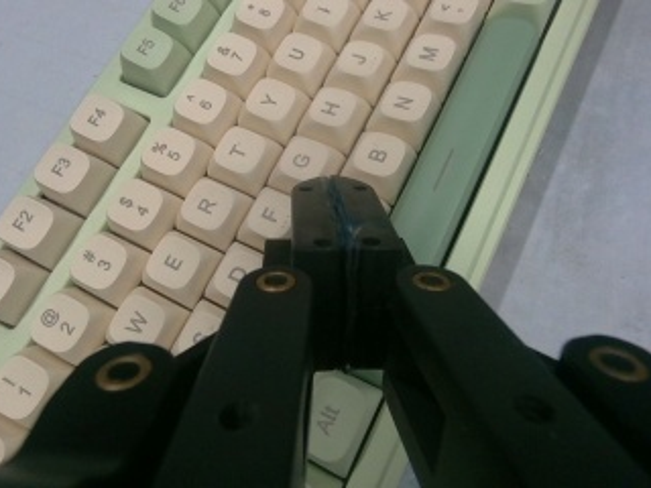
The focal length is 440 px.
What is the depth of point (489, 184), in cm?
12.4
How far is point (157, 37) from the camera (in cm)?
14.2
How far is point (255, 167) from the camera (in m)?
0.129
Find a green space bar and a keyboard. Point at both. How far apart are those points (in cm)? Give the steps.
Green space bar: at (464, 133), depth ≈ 12.3 cm
Keyboard: at (255, 96), depth ≈ 13.5 cm
Difference in the image plane ≈ 6.2 cm
Depth difference = 13.5 - 12.3 = 1.2 cm
Straight-line distance = sqrt(difference in the image plane^2 + depth difference^2) = sqrt(6.2^2 + 1.2^2) = 6.3 cm
